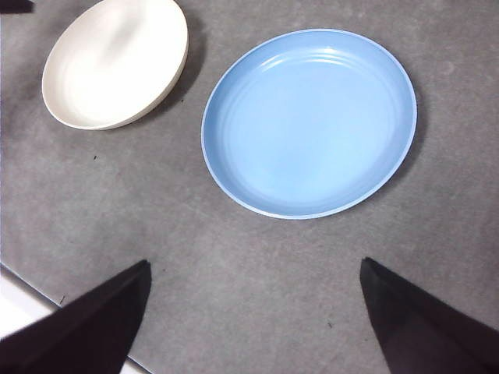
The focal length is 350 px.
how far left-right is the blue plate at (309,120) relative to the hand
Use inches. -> Right 2 inches.
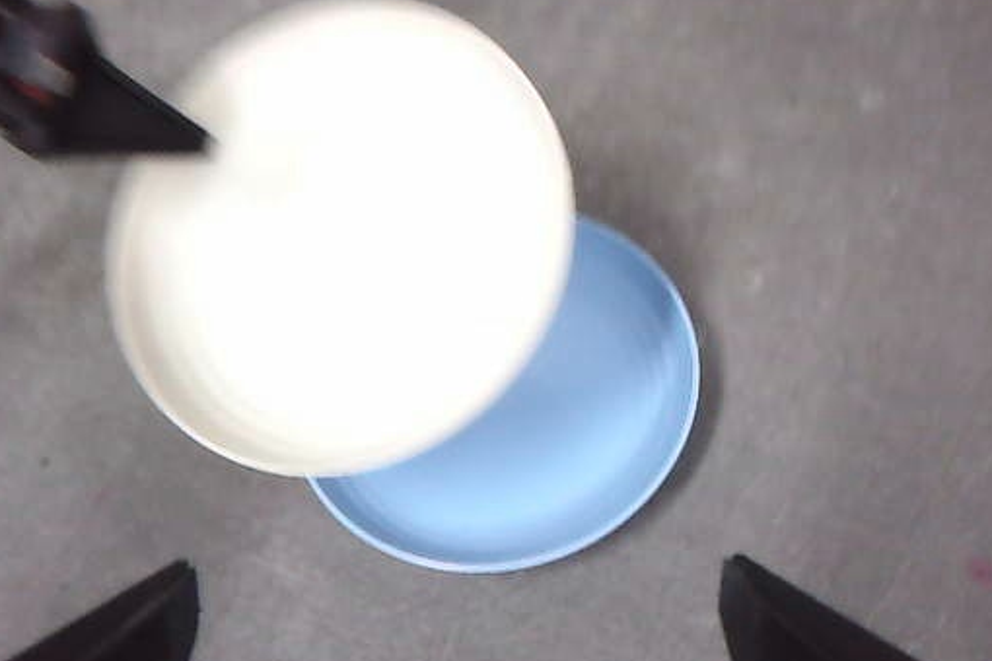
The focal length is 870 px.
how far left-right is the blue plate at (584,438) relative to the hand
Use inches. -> Right 2 inches.
